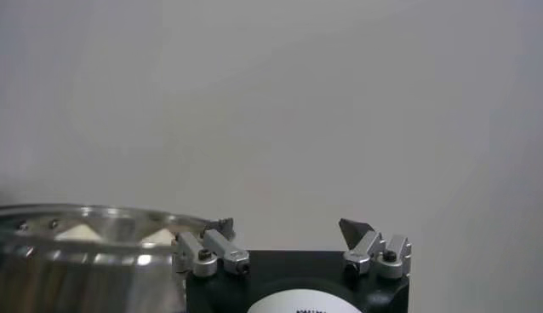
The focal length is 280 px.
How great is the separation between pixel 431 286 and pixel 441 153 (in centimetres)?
25.6

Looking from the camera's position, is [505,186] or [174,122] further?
[174,122]

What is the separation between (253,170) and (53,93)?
2.178 feet

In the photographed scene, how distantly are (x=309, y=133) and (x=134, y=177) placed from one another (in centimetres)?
45.2

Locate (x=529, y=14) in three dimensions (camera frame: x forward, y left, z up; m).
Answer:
(0.580, -0.535, 0.292)

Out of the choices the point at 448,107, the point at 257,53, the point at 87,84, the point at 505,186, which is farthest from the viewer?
the point at 87,84

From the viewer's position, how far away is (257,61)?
69.3 cm

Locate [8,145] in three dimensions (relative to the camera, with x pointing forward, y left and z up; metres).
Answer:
(0.831, 0.773, 0.032)

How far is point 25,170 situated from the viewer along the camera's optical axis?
2.622 feet

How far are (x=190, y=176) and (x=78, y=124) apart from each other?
1.255 ft

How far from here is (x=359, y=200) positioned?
57.7 centimetres

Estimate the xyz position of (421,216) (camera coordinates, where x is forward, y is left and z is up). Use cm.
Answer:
(54.5, -29.4, -11.7)

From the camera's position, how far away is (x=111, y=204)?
71.5 centimetres

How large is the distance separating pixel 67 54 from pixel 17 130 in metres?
0.267

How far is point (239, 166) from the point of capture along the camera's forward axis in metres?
0.652

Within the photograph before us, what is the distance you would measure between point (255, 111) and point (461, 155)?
0.442 meters

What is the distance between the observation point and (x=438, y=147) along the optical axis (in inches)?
22.13

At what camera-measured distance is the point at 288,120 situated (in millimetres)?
645

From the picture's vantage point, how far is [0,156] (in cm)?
83.0

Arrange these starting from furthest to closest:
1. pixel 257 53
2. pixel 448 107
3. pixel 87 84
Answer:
1. pixel 87 84
2. pixel 257 53
3. pixel 448 107

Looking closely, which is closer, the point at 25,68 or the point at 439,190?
the point at 439,190

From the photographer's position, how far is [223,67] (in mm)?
711

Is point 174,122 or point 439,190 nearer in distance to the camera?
point 439,190
